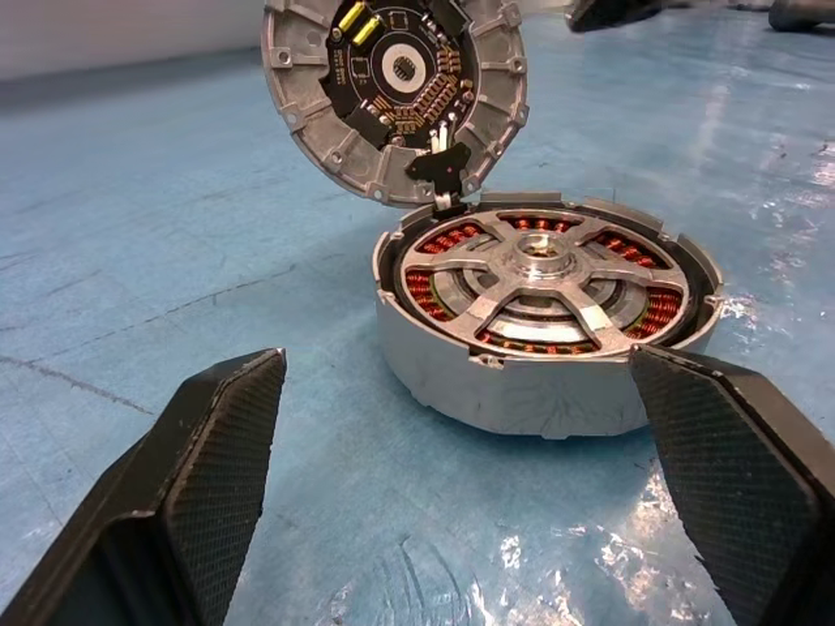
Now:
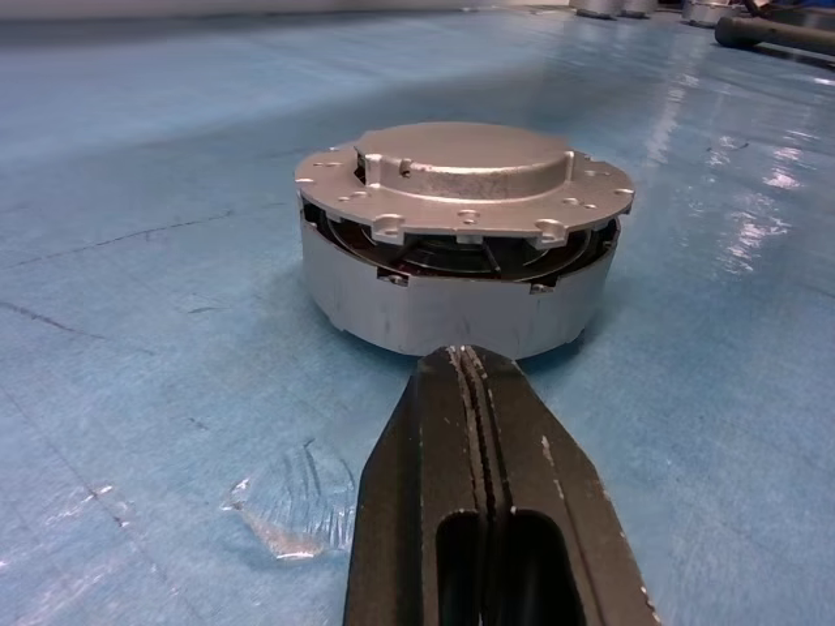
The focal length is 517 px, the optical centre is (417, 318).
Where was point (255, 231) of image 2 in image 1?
[320, 287]
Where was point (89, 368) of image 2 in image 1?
hidden
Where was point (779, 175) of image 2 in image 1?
out of view
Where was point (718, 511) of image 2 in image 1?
out of view
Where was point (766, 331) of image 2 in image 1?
out of view
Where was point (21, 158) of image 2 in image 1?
[88, 220]
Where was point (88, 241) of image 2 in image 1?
[158, 309]
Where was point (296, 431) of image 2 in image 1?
[389, 525]
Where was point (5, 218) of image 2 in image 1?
[79, 288]
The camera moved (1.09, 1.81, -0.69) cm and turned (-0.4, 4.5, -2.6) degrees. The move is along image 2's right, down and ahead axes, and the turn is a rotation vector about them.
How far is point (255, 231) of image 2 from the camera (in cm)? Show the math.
In image 1: (320, 287)
Lens distortion: small
With the camera's turn undone = (320, 287) rotated by (0.4, -4.5, 2.6) degrees = (279, 277)
Shift in y = 277 - 231 = 46 px
Pixels from centre = 277 - 318 = -41 px
Depth = (focal length * move down - pixels from centre * move ahead) / shift = (517 * 1.81 - (-41) * (-0.69)) / 46 = (935.77 - 28.29) / 46 = 907.48 / 46 = 19.7 cm
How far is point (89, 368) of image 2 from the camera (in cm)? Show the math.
In image 1: hidden, so can't triangulate
Estimated depth ≈ 13.0 cm
